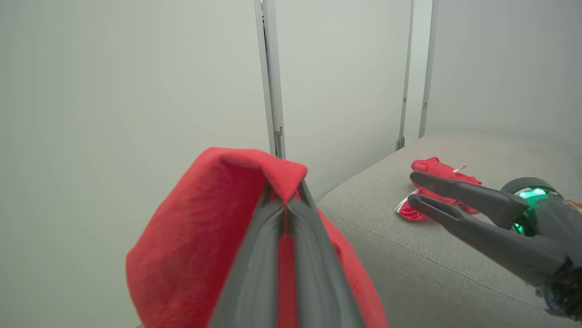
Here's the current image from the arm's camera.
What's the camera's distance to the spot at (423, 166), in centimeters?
52.7 centimeters from the camera.
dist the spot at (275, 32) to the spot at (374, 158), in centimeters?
My estimate is 95.7 centimeters.
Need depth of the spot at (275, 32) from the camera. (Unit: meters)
The depth is 0.697 meters.
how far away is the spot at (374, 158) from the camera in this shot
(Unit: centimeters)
About 135.9 centimeters.
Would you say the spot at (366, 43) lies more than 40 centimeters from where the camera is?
yes
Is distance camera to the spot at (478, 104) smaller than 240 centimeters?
yes
